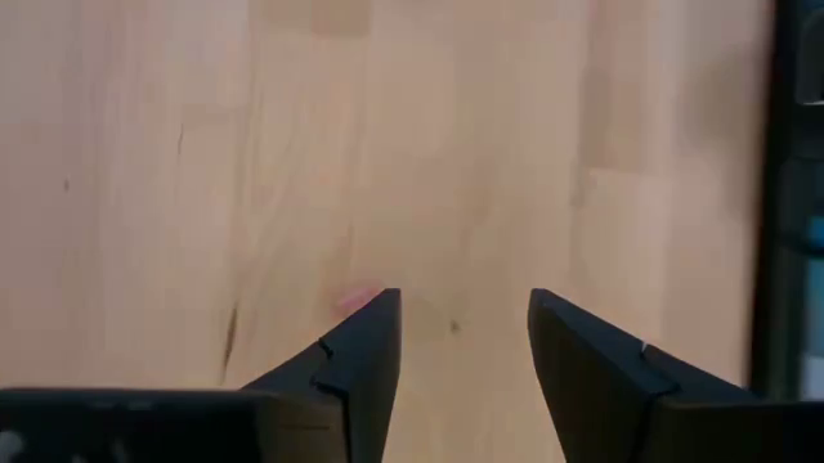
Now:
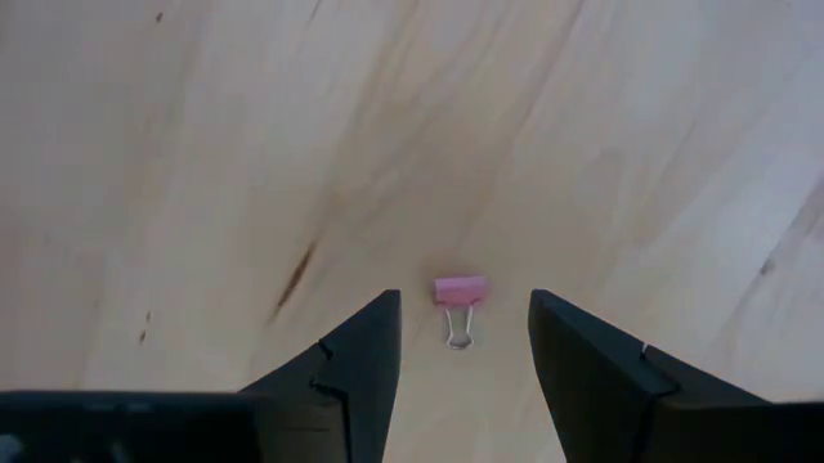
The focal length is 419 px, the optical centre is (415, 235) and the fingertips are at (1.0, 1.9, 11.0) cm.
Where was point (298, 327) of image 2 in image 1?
[249, 368]
